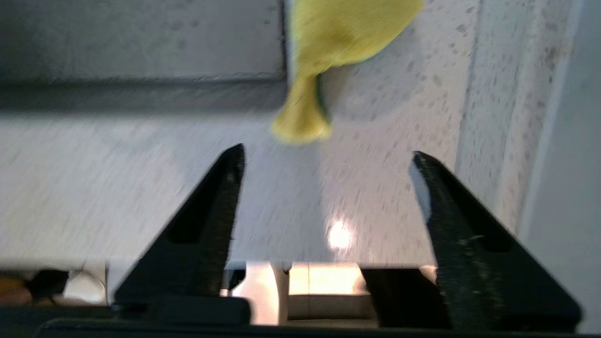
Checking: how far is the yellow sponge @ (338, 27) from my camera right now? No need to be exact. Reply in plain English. Close to 0.15 metres.
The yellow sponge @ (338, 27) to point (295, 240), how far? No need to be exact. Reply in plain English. My estimate is 0.14 metres.
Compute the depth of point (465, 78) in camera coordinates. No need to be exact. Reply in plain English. 0.18 metres or so.
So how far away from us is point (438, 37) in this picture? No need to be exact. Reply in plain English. That's 0.18 metres.
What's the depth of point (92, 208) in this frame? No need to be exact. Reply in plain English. Estimated at 0.21 metres.
